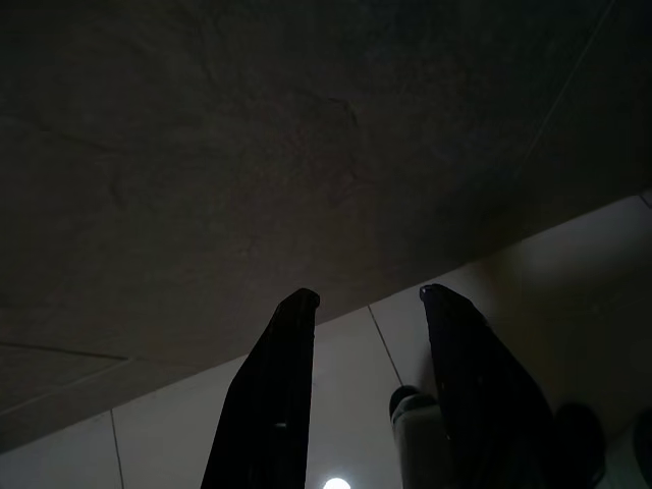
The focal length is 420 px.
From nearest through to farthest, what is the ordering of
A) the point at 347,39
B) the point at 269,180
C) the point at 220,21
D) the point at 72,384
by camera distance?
the point at 220,21
the point at 347,39
the point at 269,180
the point at 72,384

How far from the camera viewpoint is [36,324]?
1.023 feet

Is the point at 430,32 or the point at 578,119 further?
the point at 578,119

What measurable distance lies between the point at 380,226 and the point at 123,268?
0.717 feet

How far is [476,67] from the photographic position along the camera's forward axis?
23.3 cm

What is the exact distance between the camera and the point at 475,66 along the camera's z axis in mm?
231

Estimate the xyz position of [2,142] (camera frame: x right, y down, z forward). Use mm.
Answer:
(-131, -40, 166)

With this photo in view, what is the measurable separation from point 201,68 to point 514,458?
16.9cm

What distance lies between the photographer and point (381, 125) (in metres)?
0.247

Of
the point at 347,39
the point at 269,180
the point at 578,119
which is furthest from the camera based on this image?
the point at 578,119

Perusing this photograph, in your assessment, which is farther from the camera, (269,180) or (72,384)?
(72,384)

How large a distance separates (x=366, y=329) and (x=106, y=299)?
1.537 feet

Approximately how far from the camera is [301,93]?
7.86 inches

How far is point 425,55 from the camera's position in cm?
20.9

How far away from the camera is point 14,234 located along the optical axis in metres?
0.215

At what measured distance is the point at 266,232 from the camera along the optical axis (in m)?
0.313

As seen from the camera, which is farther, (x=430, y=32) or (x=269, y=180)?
(x=269, y=180)

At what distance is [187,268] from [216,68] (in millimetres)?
183

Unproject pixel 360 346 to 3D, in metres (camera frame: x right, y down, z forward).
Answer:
(0.054, 0.175, 0.695)

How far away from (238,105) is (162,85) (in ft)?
0.117

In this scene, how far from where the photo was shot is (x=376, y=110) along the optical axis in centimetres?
23.2

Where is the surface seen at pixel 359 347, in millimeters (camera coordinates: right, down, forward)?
(52, 177, 694)

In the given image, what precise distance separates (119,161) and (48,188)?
36 mm
